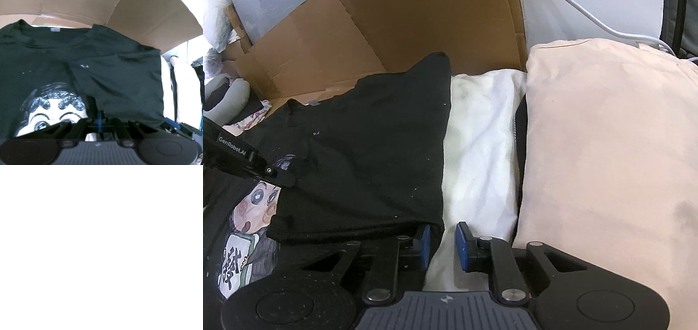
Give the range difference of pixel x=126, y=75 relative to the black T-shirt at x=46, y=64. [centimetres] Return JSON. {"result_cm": 5}
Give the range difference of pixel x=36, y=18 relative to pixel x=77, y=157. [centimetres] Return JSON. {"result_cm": 17}
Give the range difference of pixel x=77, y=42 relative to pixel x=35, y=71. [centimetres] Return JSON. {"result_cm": 5}
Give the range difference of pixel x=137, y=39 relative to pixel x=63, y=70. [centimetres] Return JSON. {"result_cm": 12}
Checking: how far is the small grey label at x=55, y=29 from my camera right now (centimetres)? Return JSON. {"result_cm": 19}
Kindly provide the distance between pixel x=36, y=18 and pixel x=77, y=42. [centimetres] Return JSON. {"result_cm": 18}
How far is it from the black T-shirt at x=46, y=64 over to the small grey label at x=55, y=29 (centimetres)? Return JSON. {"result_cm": 9}
